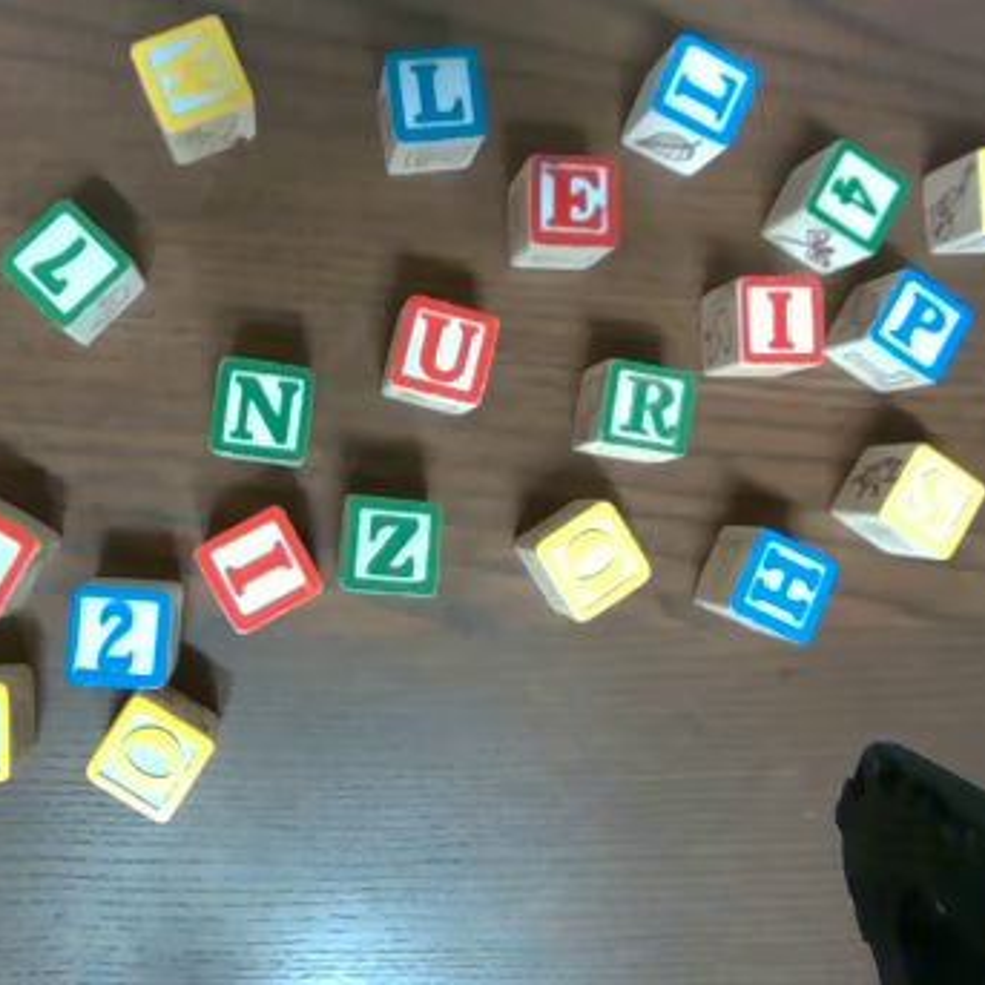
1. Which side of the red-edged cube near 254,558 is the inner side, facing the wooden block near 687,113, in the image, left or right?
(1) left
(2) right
2
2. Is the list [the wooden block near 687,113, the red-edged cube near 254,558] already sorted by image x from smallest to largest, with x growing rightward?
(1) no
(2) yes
1
